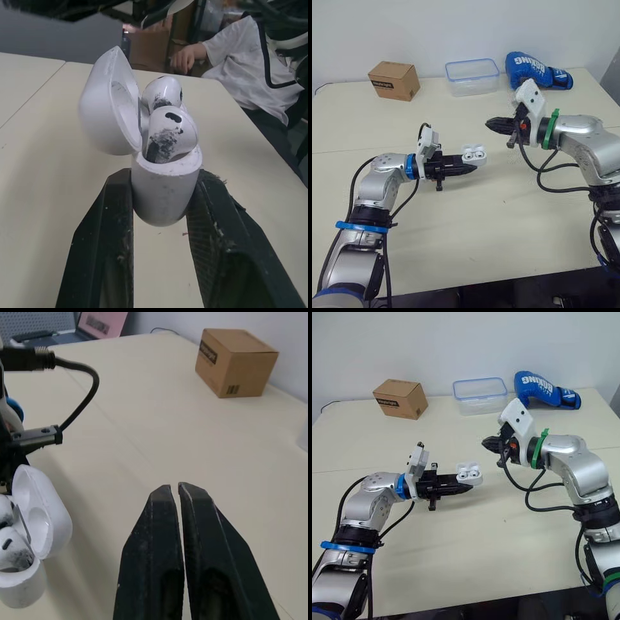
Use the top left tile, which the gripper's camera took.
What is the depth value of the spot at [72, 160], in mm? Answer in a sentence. Seen from the camera, the spot at [72, 160] lies at a depth of 286 millimeters.
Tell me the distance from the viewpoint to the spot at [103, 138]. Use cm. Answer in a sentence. The spot at [103, 138] has a depth from the camera of 7 centimeters.
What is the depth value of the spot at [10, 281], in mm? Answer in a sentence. The spot at [10, 281] has a depth from the camera of 167 millimeters.
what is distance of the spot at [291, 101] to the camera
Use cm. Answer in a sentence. The spot at [291, 101] is at a depth of 100 centimeters.
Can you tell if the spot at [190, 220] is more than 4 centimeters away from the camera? Yes.
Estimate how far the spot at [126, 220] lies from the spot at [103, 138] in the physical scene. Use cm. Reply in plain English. Straight-line distance, the spot at [103, 138] to the spot at [126, 220]: 2 centimeters.
